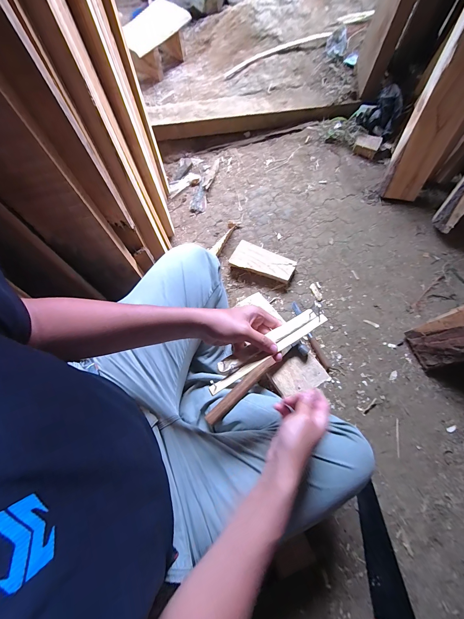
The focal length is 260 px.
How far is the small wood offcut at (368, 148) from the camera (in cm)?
103.1
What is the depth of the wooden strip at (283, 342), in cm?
40.5
